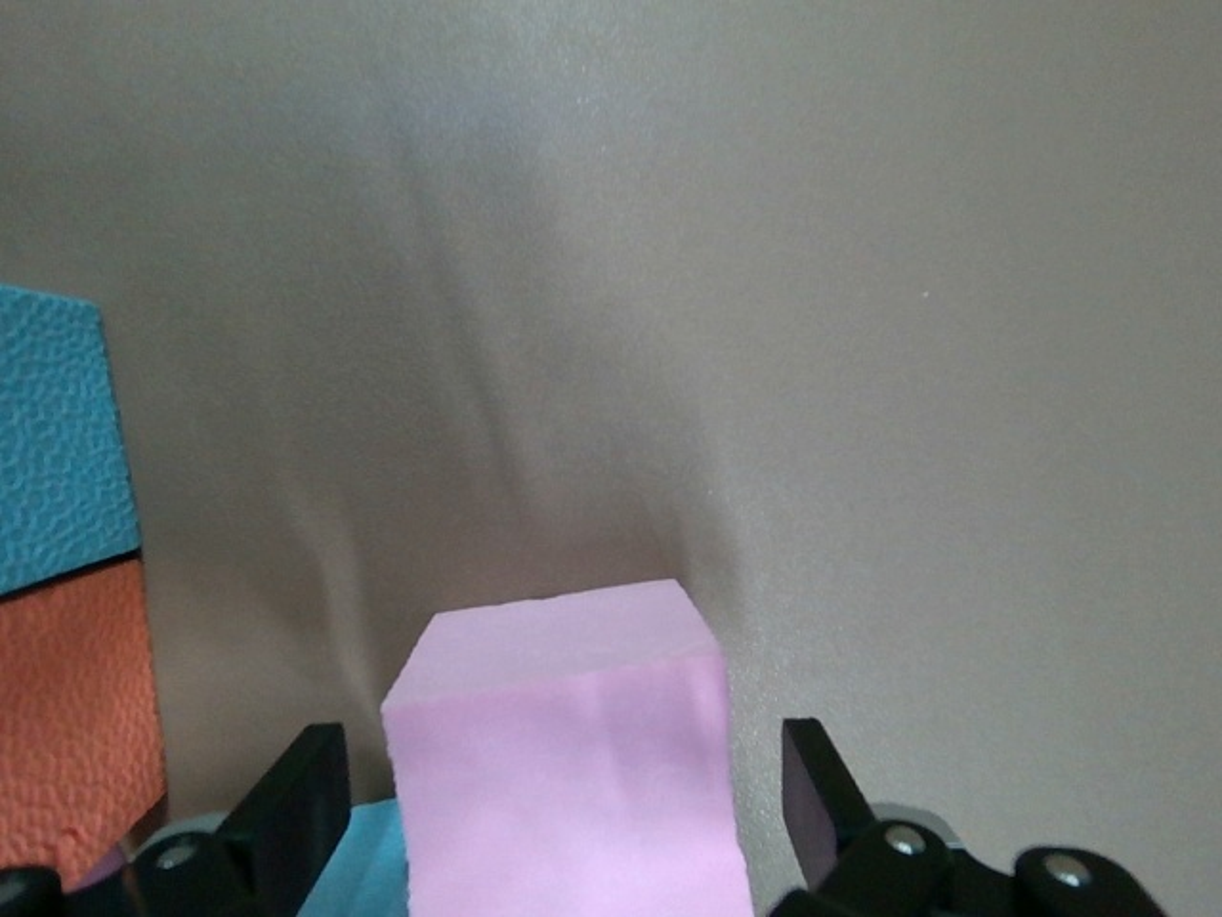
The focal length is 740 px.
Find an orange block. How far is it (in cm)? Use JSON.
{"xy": [65, 726], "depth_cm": 14.9}
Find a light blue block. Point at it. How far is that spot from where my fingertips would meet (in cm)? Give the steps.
Where the fingertips would meet: at (566, 730), depth ≈ 16.4 cm
Light blue block: at (58, 440), depth ≈ 15.6 cm
Ahead = object depth - fingertip depth = 15.6 - 16.4 = -0.8 cm
Right of the fingertips ≈ -10.8 cm
Down from the fingertips ≈ -6.4 cm
Distance = √(ahead² + right² + down²) = √((-0.8)² + (-10.8)² + (-6.4)²) = 12.6 cm
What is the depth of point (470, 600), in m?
0.188
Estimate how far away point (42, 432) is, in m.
0.152
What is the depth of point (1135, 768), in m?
0.208
